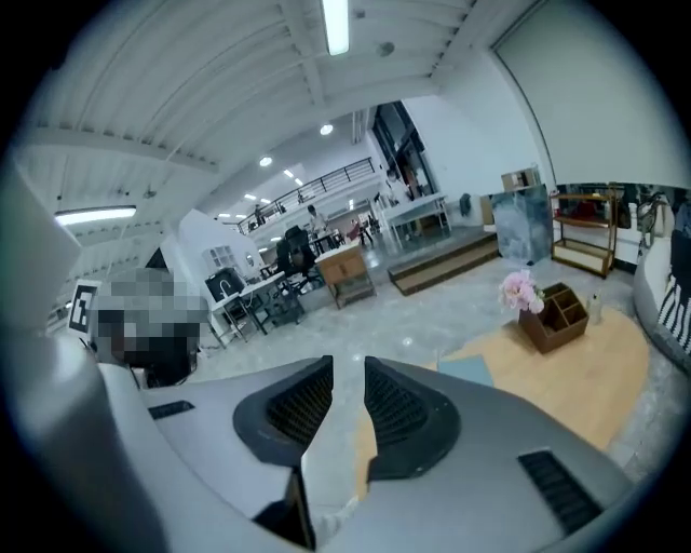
Let me know the depth of point [301, 286]. Give it in feet.
Answer:
9.7 feet.
In this image, which is closer: point [393, 216] or point [398, 360]?
Answer:
Point [398, 360].
Distance of point [427, 269] from the lens, in feet?
Answer:
7.0 feet.
